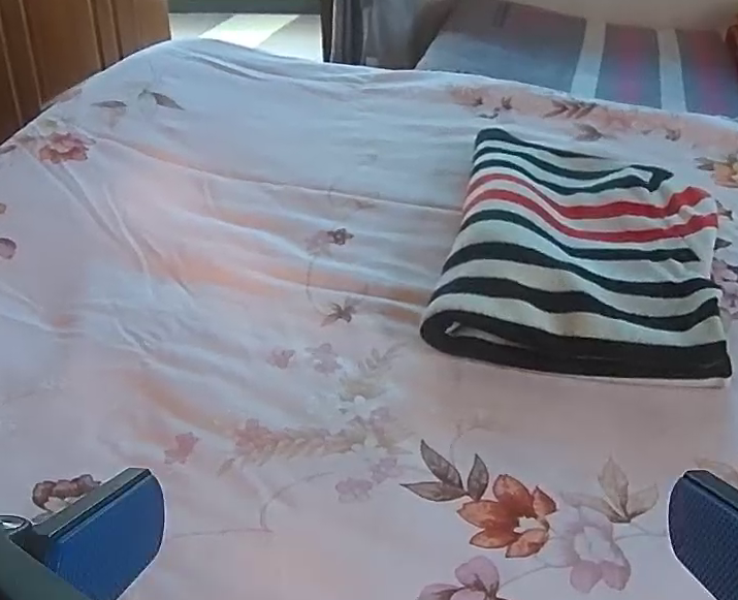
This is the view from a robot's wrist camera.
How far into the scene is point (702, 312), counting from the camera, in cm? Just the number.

50.2

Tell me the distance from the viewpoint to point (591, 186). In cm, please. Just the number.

67.7

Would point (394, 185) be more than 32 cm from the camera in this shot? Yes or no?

yes

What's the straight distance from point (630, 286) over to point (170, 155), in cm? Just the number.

48.2

